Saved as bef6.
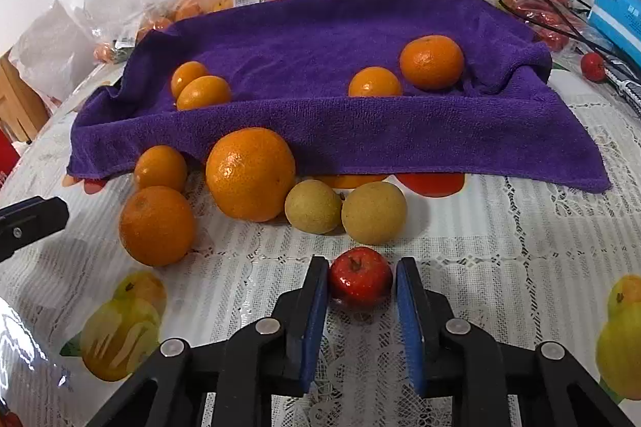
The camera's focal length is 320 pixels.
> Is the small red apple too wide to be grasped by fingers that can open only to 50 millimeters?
no
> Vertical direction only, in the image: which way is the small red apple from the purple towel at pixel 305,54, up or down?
down
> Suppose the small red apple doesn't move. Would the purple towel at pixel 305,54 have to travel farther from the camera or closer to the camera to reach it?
closer
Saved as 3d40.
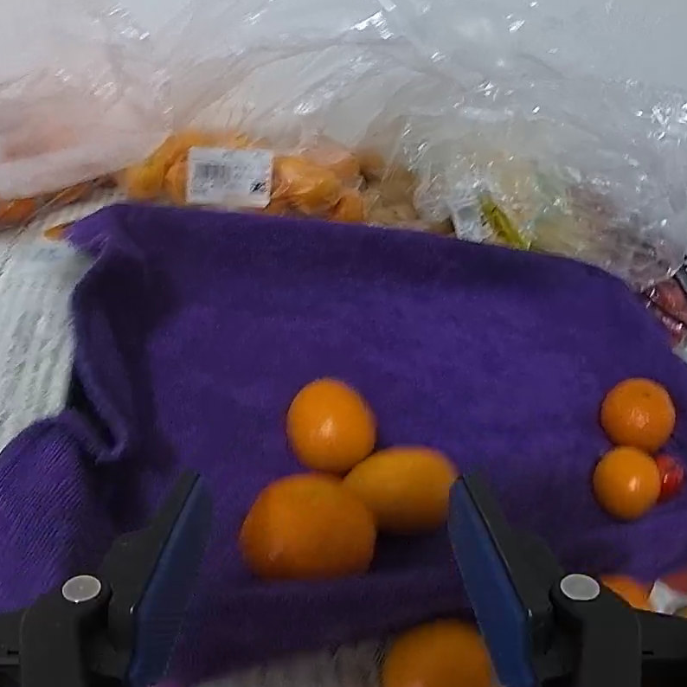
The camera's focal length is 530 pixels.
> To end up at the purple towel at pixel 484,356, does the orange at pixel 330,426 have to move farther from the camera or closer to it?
farther
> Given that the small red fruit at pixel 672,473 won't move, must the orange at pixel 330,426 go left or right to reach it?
right
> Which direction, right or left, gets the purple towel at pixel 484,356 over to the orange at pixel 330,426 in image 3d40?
left
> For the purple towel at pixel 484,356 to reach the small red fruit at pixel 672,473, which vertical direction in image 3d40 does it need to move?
down
